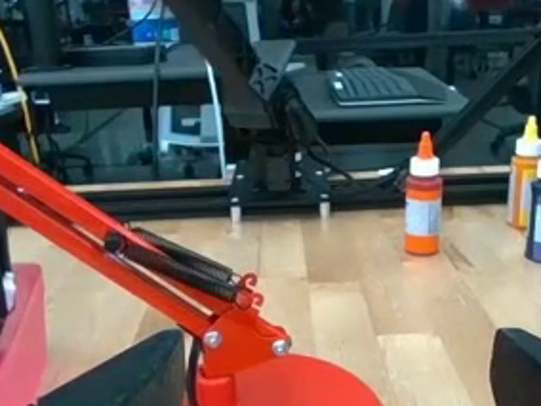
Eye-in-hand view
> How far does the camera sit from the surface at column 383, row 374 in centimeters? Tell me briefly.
41.8cm.
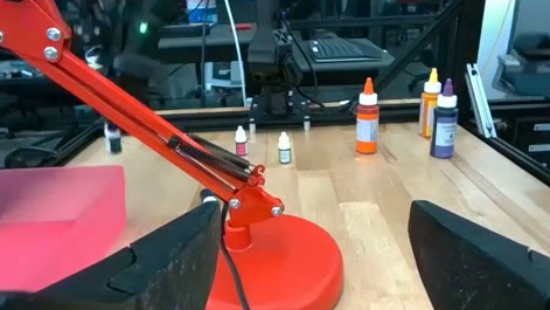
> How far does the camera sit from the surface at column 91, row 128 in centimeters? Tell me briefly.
75.2cm.
